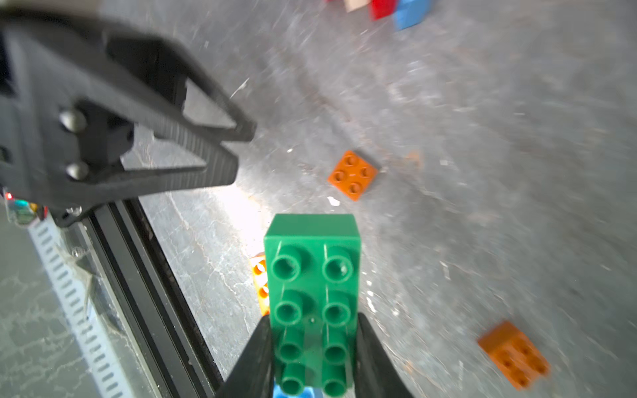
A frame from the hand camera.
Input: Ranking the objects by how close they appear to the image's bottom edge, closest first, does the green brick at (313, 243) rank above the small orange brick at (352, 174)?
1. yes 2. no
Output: 1. yes
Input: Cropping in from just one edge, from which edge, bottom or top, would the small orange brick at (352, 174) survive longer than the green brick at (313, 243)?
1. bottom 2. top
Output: 1. bottom
